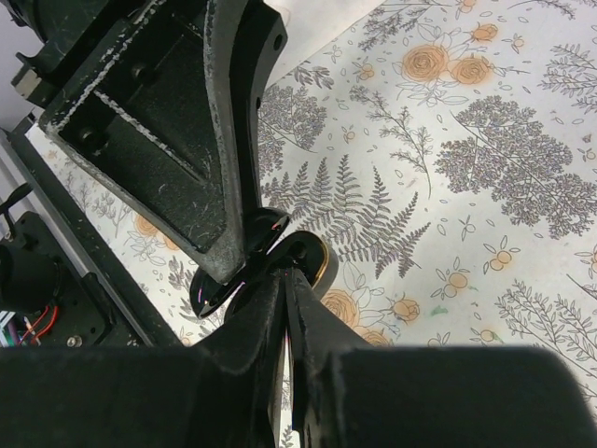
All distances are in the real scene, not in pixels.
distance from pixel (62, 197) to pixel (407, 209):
39.5 centimetres
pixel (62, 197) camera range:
47.1 centimetres
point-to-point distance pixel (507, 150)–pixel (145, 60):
28.3 centimetres
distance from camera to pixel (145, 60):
14.3 centimetres
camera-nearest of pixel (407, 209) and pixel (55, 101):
pixel (55, 101)
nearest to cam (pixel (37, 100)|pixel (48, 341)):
pixel (37, 100)
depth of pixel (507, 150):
32.1 centimetres
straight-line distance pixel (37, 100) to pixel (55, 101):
0.5 centimetres
